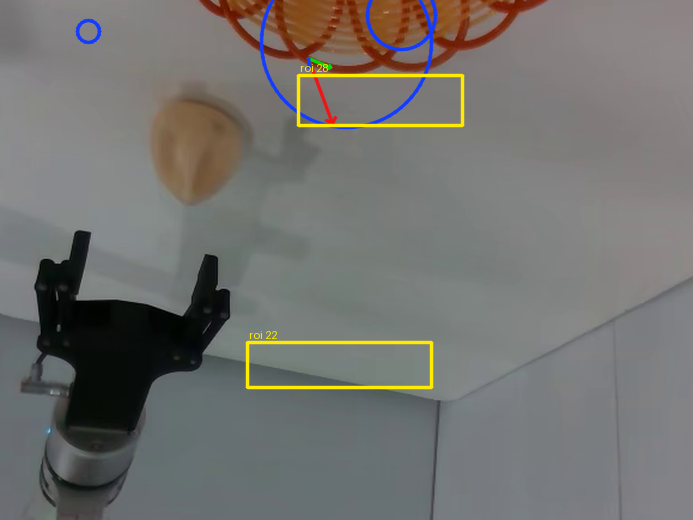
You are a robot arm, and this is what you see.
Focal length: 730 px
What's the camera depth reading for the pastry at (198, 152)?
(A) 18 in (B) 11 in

A

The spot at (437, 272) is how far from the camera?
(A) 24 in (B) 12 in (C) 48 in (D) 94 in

A

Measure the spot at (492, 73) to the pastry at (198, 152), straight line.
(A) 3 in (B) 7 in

B

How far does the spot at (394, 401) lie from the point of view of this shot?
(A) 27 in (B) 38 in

B

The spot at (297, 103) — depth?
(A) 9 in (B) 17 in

B

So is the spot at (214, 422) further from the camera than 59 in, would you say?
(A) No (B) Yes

A

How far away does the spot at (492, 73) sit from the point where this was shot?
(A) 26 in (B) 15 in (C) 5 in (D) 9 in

B

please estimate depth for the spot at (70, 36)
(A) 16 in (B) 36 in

A

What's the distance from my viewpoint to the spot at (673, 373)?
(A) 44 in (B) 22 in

B

